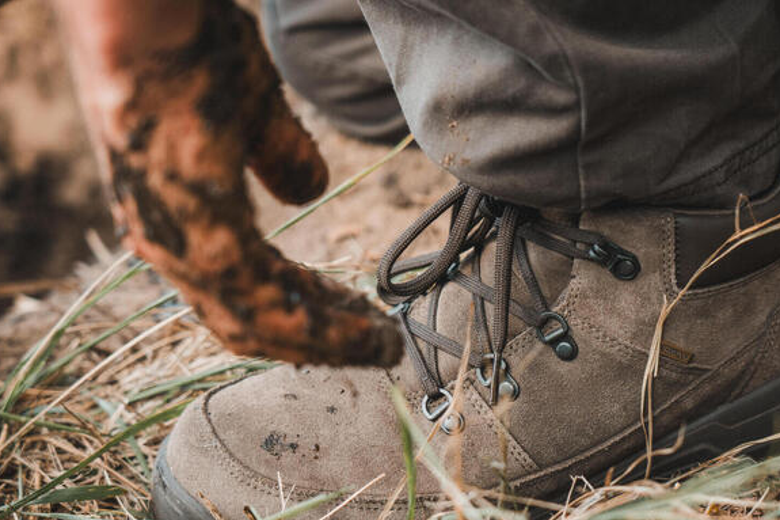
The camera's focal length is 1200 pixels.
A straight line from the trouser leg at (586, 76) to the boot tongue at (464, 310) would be 0.107 m long.
